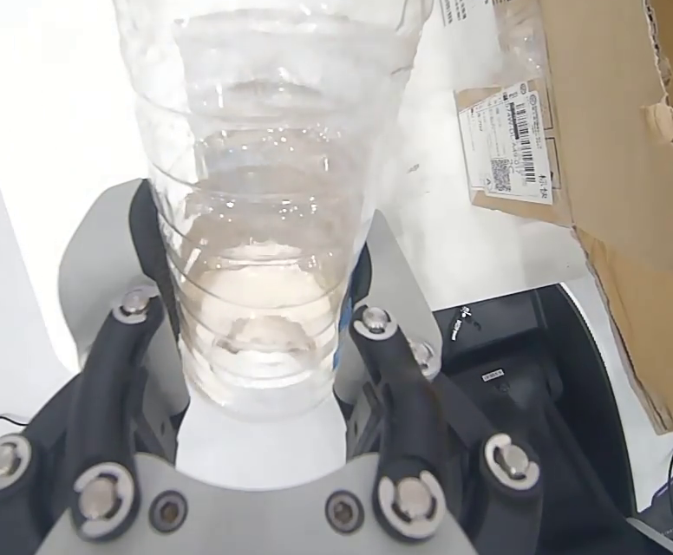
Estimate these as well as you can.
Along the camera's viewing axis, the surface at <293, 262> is 0.09 metres out.
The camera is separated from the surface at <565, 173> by 0.26 metres.
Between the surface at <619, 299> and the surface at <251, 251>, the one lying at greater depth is the surface at <619, 299>.
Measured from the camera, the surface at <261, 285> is 0.09 metres away.
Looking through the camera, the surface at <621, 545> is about 0.74 metres away.
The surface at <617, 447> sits 0.83 metres from the camera.
